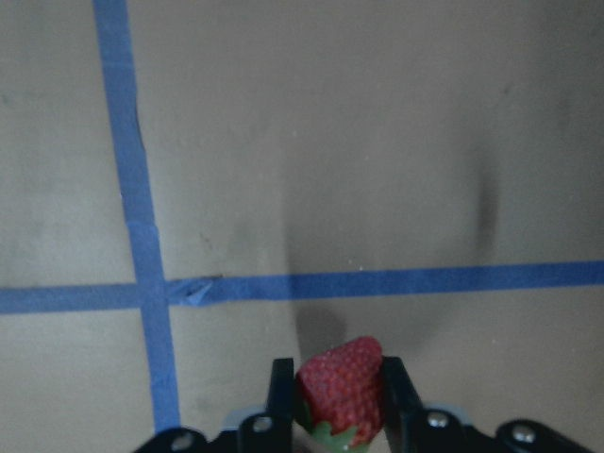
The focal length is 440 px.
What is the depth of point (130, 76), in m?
0.137
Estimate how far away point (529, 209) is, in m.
0.155
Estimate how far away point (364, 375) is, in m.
0.139
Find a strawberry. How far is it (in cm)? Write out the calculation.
Location: (338, 381)
Opposite edges: (301, 396), (381, 393)
Apparent size = sqrt((381 - 301)^2 + (396 - 393)^2) = 80 px
Actual size ≈ 2.6 cm
Distance from the camera = focal length * actual size / apparent size = 440 * 2.6 / 80 = 14.3 cm
